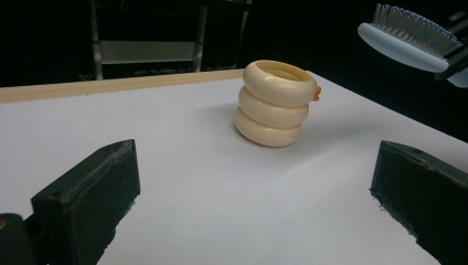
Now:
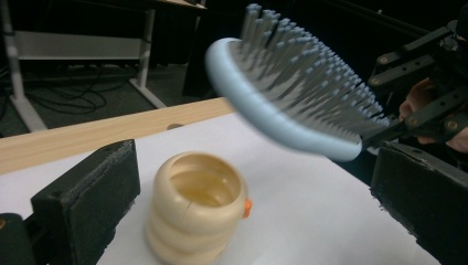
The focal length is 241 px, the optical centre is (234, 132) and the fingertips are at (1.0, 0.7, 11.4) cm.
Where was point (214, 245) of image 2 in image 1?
[291, 123]
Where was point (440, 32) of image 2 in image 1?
out of view
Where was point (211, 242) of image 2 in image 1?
[289, 117]
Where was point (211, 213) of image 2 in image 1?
[290, 84]
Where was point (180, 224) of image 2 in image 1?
[267, 96]
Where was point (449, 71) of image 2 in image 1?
out of view
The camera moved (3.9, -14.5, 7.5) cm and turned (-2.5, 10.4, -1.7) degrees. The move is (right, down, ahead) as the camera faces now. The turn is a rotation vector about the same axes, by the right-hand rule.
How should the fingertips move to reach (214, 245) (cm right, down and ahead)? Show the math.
In image 1: (291, 123)
Lens distortion: small
Without the rotation = (291, 123) rotated by (2.5, -10.4, 1.7) degrees = (247, 114)
Parallax in y = 114 - 245 = -131 px
Pixels from centre = 114 - 132 = -18 px
Depth = (focal length · move down - pixels from centre · move ahead) / parallax = (241 · (-14.5) - (-18) · 7.5) / (-131) = (-3494.5 - (-135)) / (-131) = -3359.5 / (-131) = 25.6 cm
Right of the camera = (x - centre x) · depth / focal length = (214 - 234) · 25.6 / 241 = -2.1 cm
Down from the camera = (y - centre y) · depth / focal length = (245 - 132) · 25.6 / 241 = 12.0 cm
From the fingertips = (right, down, depth) - fingertips = (-2.1, 12.0, 25.6) - (1.0, 0.7, 11.4) = (-3.1, 11.3, 14.2) cm
Between the fingers? no
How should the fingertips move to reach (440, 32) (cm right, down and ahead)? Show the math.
In image 1: out of view, so can't triangulate
Estimated depth ≈ 18.0 cm
Right of the camera ≈ 15.6 cm
Down from the camera ≈ -7.6 cm
From the fingertips = (right, down, depth) - fingertips = (15.6, -7.6, 18.0) - (1.0, 0.7, 11.4) = (14.6, -8.3, 6.6) cm
Between the fingers? no
